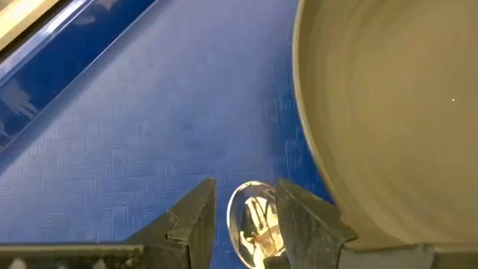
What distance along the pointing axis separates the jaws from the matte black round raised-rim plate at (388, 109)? Something like 5.5 centimetres.
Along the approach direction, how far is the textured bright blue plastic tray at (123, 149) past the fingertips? Approx. 5.2 centimetres.
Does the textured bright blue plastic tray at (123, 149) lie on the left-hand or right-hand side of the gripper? Looks like left.
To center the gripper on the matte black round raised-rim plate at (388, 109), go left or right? Right, as far as I can tell.
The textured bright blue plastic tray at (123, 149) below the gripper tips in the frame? No.
